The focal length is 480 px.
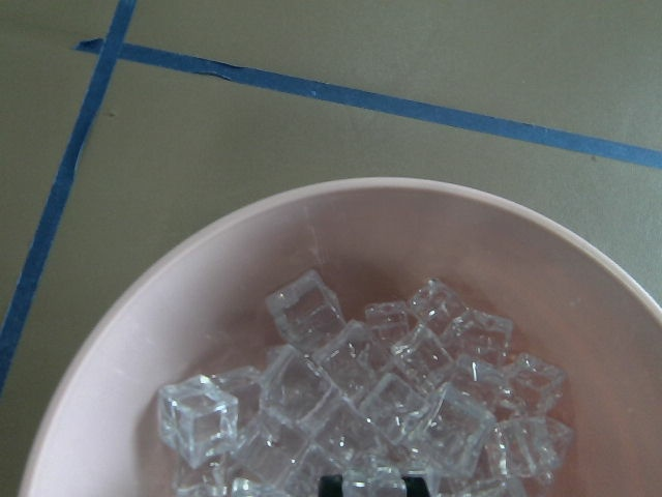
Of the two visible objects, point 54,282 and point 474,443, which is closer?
point 474,443

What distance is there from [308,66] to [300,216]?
0.458 ft

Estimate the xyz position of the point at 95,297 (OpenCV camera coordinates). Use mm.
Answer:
(-115, 25, 232)

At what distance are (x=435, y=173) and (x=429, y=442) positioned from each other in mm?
135

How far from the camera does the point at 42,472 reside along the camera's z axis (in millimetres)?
128

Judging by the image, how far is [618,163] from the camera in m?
0.258

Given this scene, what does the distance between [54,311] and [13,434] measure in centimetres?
5.7

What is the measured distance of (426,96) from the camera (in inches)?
10.31

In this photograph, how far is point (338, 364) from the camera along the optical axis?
18.9cm

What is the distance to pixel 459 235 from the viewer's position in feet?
0.547

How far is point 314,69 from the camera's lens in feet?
0.861

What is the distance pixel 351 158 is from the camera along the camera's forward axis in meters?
0.252

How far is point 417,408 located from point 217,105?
0.597 feet

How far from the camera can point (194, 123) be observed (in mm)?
253

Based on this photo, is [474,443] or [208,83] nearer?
[474,443]

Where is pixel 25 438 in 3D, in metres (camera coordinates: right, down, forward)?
(-0.140, 0.088, 0.218)

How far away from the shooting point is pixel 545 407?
0.628ft

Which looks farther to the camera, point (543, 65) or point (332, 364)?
point (543, 65)

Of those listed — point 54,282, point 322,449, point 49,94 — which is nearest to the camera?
point 322,449

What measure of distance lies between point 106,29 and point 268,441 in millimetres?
233

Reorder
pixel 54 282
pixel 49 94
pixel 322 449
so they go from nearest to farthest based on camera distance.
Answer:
pixel 322 449
pixel 54 282
pixel 49 94

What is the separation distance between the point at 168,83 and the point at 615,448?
26.4cm

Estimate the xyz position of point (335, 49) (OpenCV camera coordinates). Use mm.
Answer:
(2, -110, 266)
